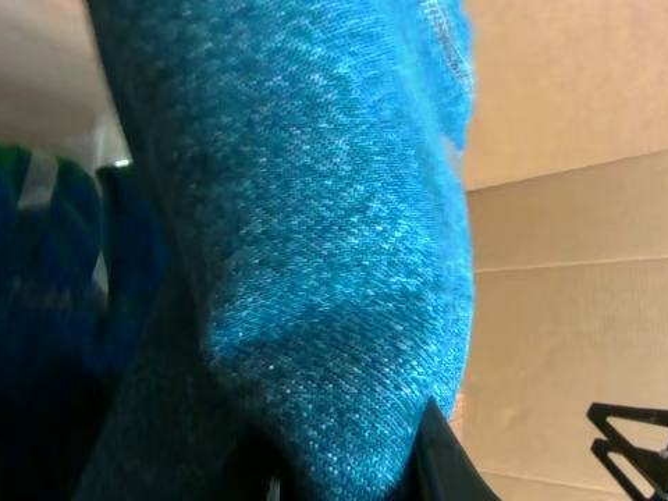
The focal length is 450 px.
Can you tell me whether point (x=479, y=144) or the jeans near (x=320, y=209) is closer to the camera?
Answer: The jeans near (x=320, y=209)
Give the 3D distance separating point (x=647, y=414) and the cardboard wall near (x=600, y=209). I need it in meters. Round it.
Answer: 0.55 m
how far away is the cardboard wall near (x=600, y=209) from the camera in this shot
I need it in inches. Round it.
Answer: 32 in
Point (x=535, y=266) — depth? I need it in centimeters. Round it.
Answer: 87 cm
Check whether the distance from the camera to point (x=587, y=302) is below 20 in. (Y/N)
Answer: N
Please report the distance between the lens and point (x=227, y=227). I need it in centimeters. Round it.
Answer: 7 cm
